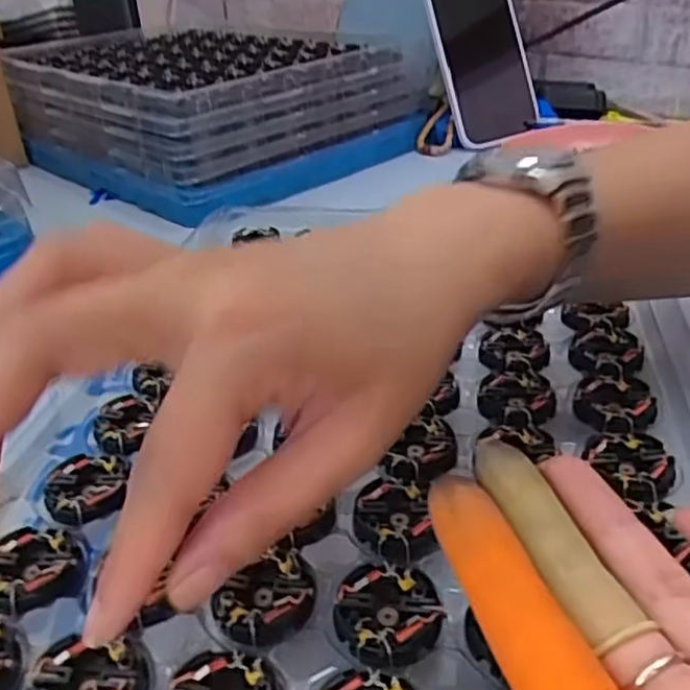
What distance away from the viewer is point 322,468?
18.6 centimetres

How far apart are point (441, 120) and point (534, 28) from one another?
17.8cm

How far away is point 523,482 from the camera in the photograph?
7.39 inches

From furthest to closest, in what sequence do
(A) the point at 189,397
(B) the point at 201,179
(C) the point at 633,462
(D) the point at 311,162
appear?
(D) the point at 311,162, (B) the point at 201,179, (C) the point at 633,462, (A) the point at 189,397

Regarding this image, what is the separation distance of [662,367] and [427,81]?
414mm

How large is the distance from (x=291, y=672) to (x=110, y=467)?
4.54 inches

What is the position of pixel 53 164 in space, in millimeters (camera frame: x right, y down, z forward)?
(-266, -165, 650)

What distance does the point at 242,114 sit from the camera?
1.727 ft

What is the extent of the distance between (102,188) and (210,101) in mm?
142

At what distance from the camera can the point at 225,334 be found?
166 mm

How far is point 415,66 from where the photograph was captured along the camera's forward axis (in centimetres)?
63.6

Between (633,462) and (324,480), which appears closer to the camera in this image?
(324,480)

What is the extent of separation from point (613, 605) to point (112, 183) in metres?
0.523

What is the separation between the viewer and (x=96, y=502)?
26.1 centimetres

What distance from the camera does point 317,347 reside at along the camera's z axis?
0.176 m

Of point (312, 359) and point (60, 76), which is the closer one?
point (312, 359)

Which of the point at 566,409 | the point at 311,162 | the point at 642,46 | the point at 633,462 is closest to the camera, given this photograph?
the point at 633,462

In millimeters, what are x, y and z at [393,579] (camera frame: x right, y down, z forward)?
(15, 74, 226)

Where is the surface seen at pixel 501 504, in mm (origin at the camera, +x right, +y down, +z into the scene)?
(41, 41, 186)

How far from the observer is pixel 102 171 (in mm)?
587

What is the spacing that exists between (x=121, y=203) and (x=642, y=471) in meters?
0.456

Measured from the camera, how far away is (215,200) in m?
0.520
